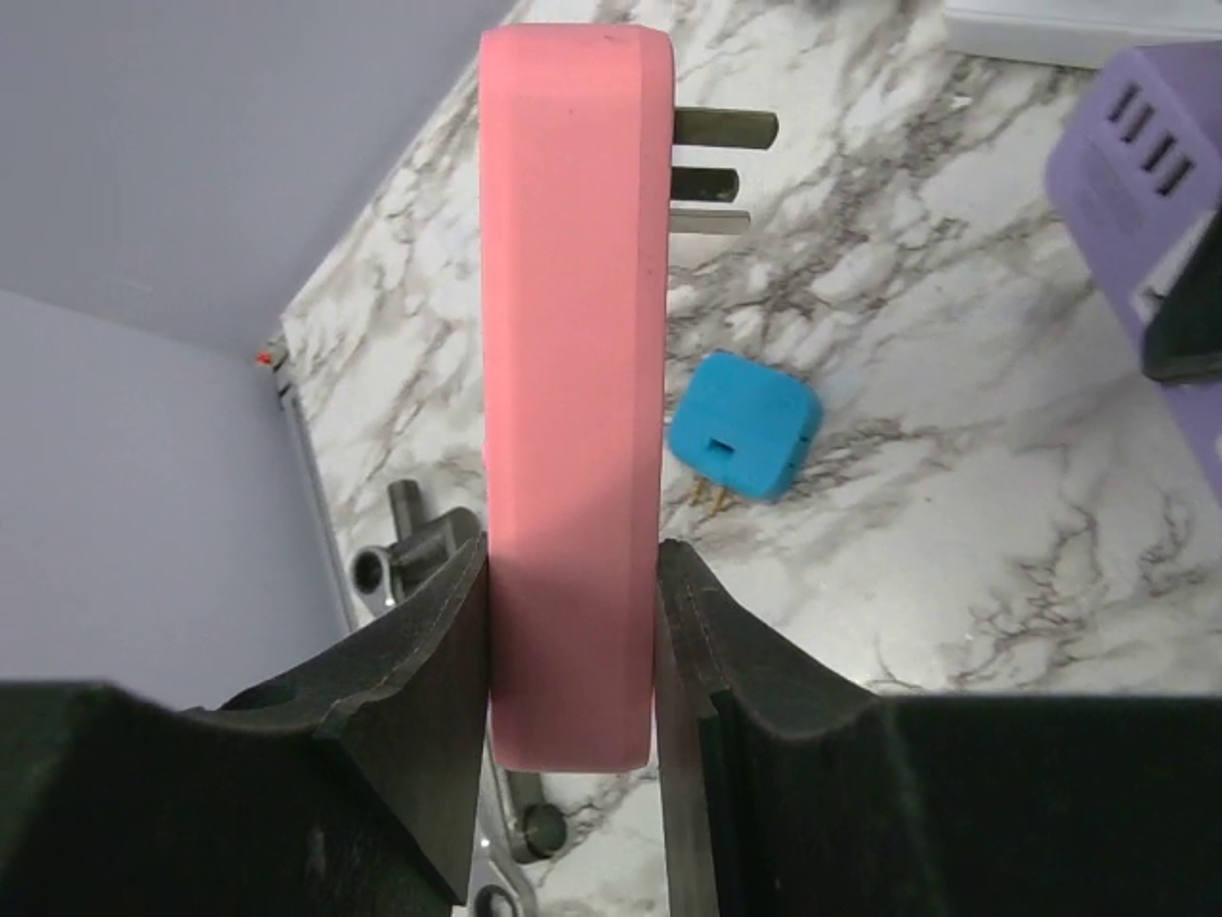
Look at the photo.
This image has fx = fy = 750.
Prompt: Is the blue adapter at x=745, y=425 broader than 0.1 m?
Response: no

Prompt: With the blue adapter at x=745, y=425 as the destination, does the plug at x=573, y=383 travel closer to the camera or farther from the camera?
Response: farther

